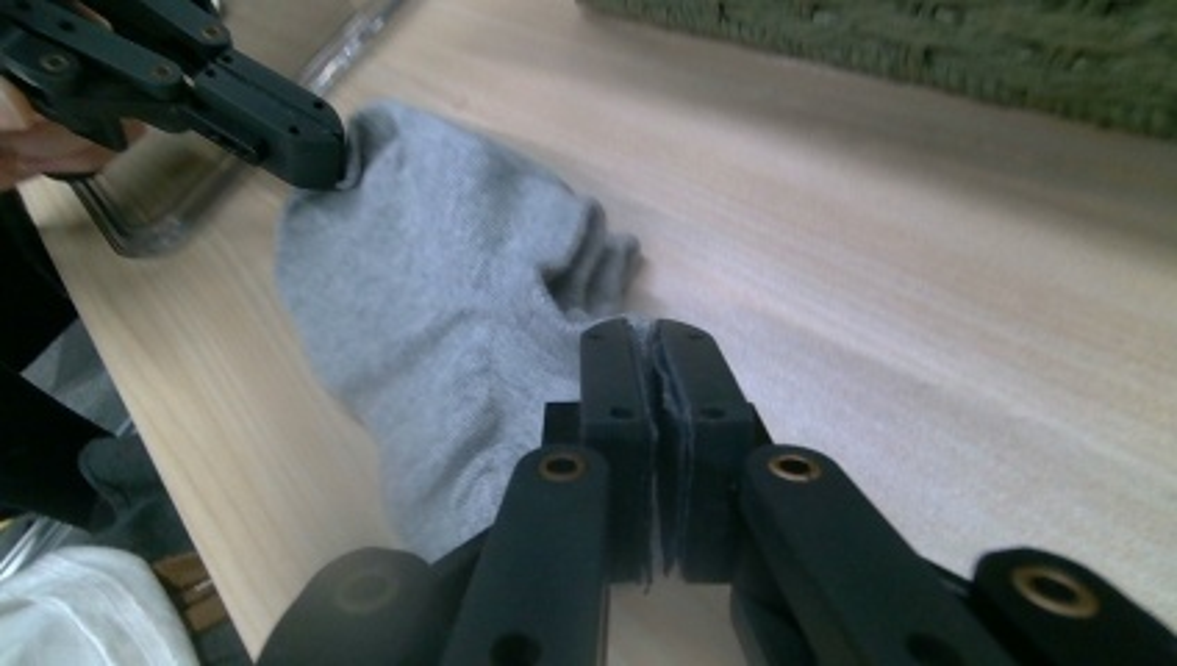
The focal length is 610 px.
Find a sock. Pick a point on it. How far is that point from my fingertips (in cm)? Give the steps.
Where the fingertips would meet: pixel (635, 365), depth ≈ 11.2 cm
Sock: pixel (448, 292), depth ≈ 13.6 cm
Ahead = object depth - fingertip depth = 13.6 - 11.2 = 2.4 cm
Right of the fingertips ≈ -4.0 cm
Down from the fingertips ≈ -1.5 cm
Distance = √(ahead² + right² + down²) = √(2.4² + (-4.0)² + (-1.5)²) = 4.9 cm
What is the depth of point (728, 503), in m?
0.072
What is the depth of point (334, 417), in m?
0.166
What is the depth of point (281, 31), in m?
0.284
